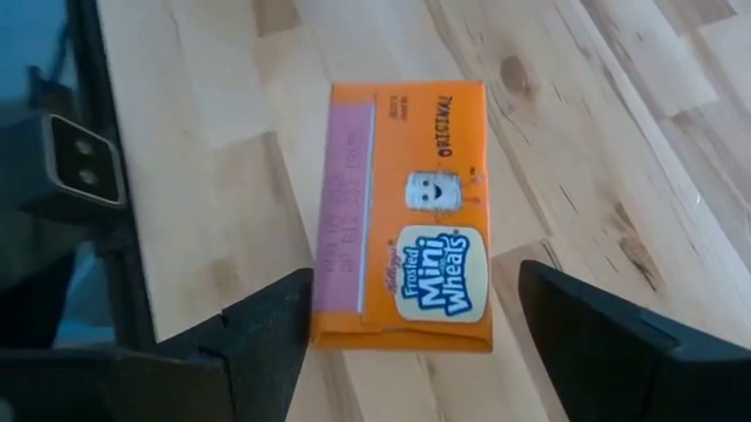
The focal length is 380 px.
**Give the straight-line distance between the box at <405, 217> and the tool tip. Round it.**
Looks like 2 cm.

